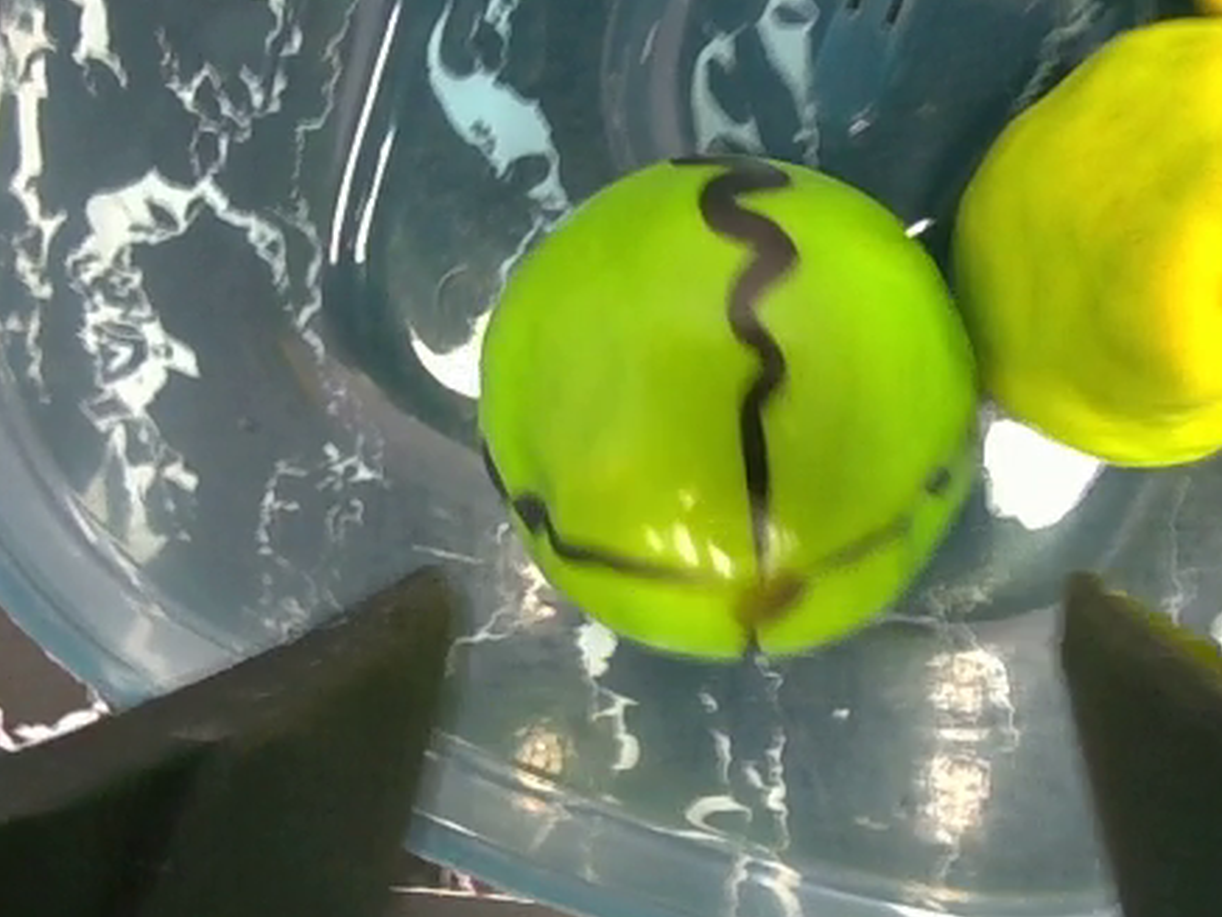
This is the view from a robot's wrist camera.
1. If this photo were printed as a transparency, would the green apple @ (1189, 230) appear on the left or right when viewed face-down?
left
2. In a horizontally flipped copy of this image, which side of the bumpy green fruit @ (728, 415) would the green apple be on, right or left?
left
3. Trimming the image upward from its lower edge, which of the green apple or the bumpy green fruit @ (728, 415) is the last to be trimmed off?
the green apple
